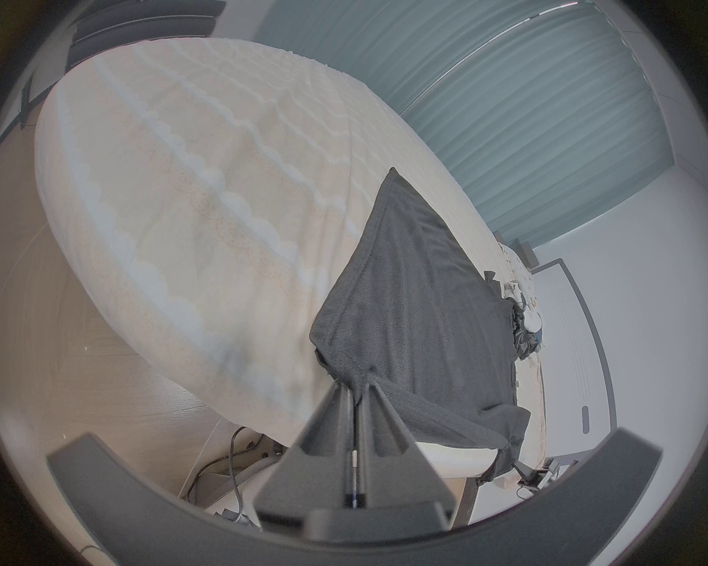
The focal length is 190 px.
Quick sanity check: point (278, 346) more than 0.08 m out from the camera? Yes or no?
Yes.
